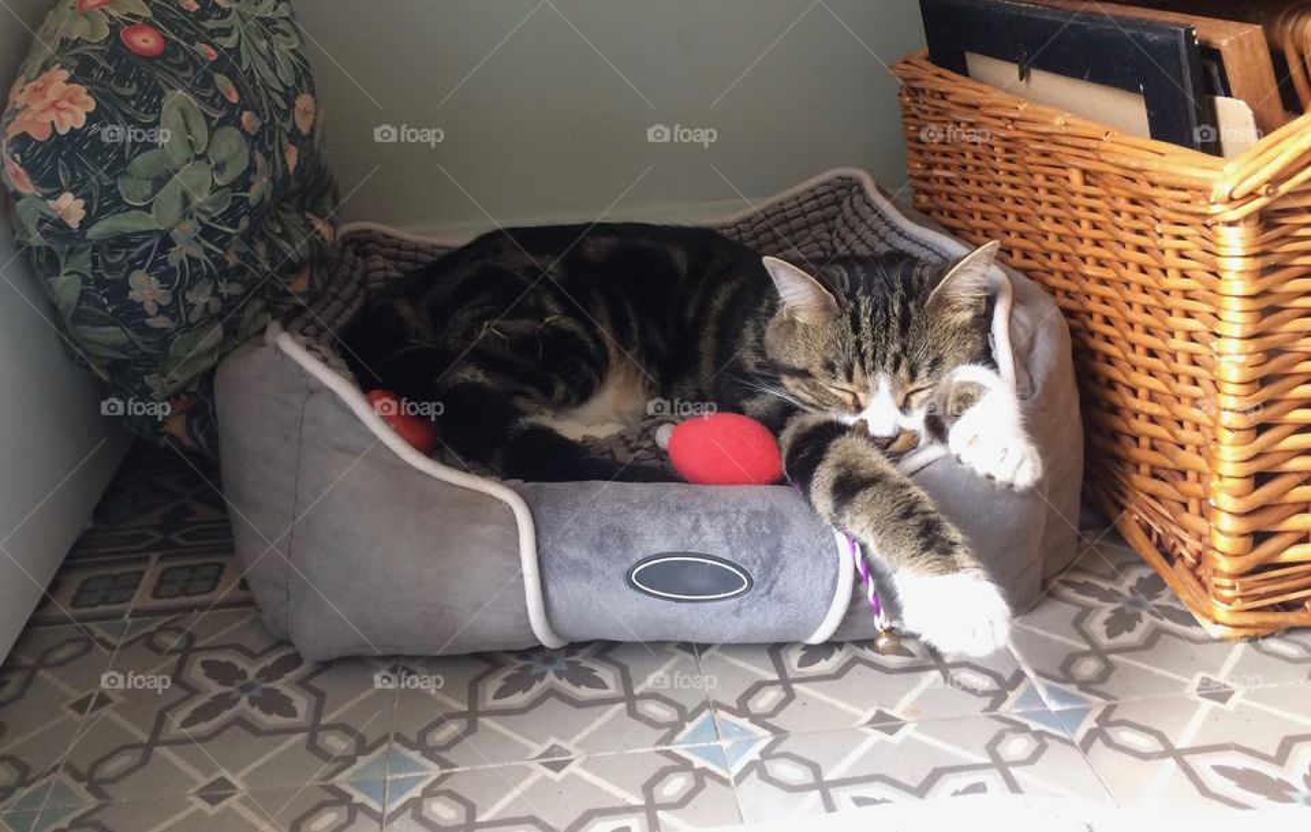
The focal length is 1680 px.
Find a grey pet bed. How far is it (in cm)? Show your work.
Location: (586, 538)
Endpoints: (238, 518), (1078, 450)
Apparent size = sqrt((1078 - 238)^2 + (518 - 450)^2) = 843 px
Real size ≈ 50.9 cm
Distance from the camera = focal length * real size / apparent size = 1680 * 50.9 / 843 = 101.4 cm
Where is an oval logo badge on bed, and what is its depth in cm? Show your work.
Location: (688, 577)
Endpoints: (628, 574), (750, 581)
Apparent size = sqrt((750 - 628)^2 + (581 - 574)^2) = 122 px
Real size ≈ 7.2 cm
Distance from the camera = focal length * real size / apparent size = 1680 * 7.2 / 122 = 99.1 cm
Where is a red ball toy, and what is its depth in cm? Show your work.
Location: (725, 451)
Endpoints: (669, 443), (781, 459)
Apparent size = sqrt((781 - 669)^2 + (459 - 443)^2) = 113 px
Real size ≈ 7.2 cm
Distance from the camera = focal length * real size / apparent size = 1680 * 7.2 / 113 = 107.0 cm
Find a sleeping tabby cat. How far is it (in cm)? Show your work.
Location: (736, 355)
Endpoints: (376, 301), (1037, 454)
Apparent size = sqrt((1037 - 376)^2 + (454 - 301)^2) = 678 px
Real size ≈ 44.5 cm
Distance from the camera = focal length * real size / apparent size = 1680 * 44.5 / 678 = 110.3 cm
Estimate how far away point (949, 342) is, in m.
1.070
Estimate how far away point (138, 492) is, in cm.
121.9
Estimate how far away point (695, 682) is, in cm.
101.4
